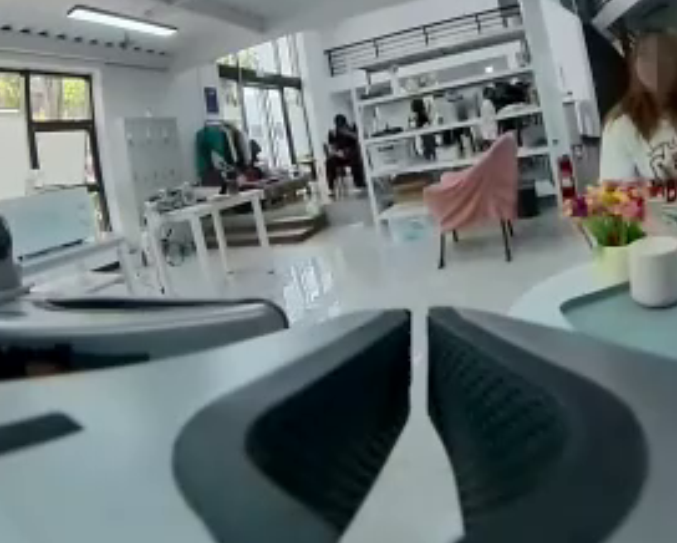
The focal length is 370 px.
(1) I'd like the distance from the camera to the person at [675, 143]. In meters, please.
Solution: It's about 0.847 meters away.
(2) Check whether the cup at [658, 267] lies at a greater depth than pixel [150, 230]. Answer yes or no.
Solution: no
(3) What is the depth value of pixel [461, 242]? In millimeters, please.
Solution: Depth: 3100 millimeters.
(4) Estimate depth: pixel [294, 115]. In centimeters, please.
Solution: Depth: 470.8 centimeters.
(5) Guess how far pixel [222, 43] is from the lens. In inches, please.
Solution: 168.1 inches from the camera.
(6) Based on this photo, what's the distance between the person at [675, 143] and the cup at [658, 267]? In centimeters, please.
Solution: About 80.1 centimeters, straight-line.
